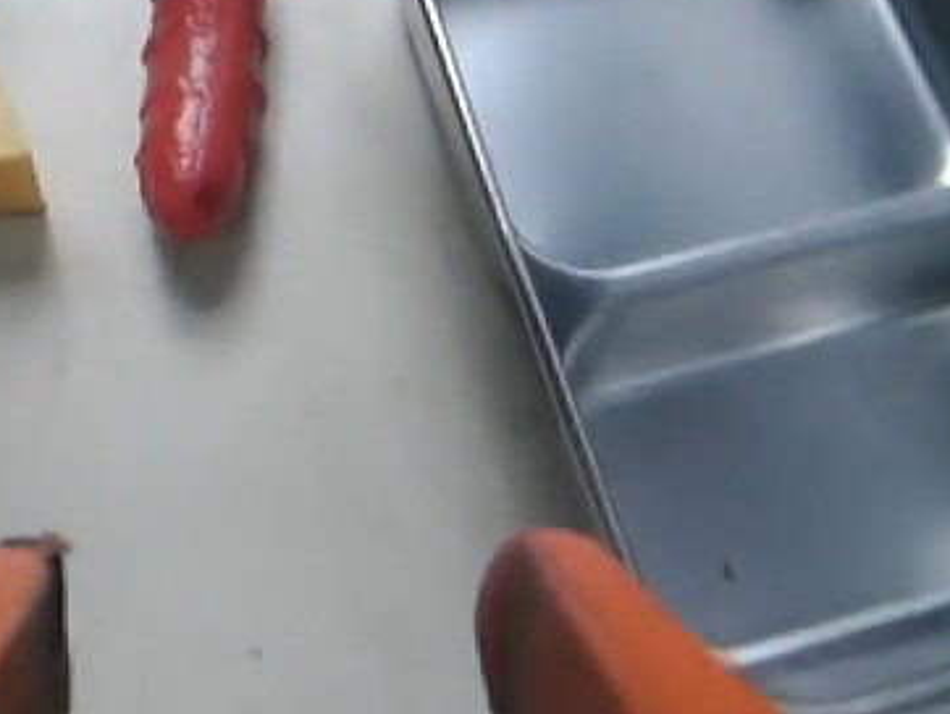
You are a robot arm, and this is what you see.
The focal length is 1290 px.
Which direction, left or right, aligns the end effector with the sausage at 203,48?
left
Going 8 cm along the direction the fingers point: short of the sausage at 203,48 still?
yes
